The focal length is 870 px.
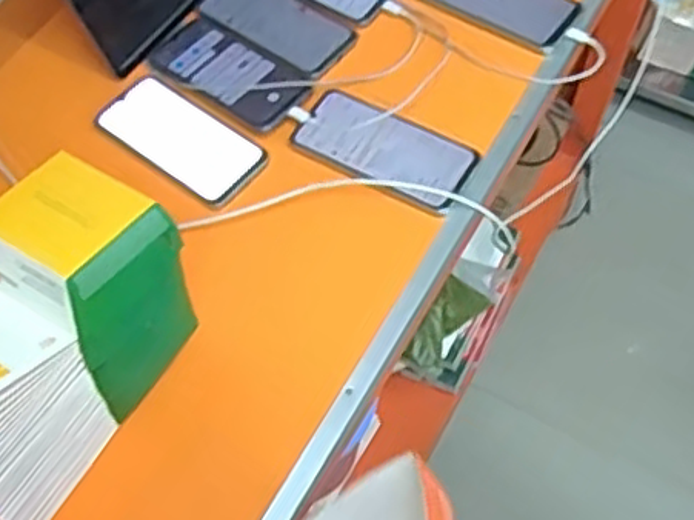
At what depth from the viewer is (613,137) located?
74.67 inches

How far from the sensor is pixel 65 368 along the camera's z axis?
0.577 meters

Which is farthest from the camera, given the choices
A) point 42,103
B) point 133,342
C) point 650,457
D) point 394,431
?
point 650,457

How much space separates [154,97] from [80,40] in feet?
0.359

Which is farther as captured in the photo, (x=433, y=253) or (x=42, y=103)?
(x=42, y=103)

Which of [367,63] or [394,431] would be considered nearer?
[367,63]

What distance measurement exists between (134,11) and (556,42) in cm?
43.0

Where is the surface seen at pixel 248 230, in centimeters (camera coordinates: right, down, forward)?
(-8.9, -2.7, 79.2)

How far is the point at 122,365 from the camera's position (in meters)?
0.633

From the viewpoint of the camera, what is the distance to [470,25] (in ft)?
2.938

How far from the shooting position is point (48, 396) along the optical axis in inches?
22.64

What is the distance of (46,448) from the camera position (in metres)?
0.601

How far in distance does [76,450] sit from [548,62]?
0.570m

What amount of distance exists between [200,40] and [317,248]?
0.858 feet

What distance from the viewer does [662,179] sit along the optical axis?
189.0cm

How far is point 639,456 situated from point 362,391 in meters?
1.113

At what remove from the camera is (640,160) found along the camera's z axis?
6.203ft

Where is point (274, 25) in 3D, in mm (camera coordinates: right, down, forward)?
(-75, -242, 900)

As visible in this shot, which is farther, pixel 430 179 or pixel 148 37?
pixel 148 37

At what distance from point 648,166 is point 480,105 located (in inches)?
46.38

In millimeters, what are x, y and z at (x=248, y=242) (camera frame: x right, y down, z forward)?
(-90, -16, 797)

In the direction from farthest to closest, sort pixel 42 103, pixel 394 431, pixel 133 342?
pixel 394 431
pixel 42 103
pixel 133 342

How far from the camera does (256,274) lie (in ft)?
2.662
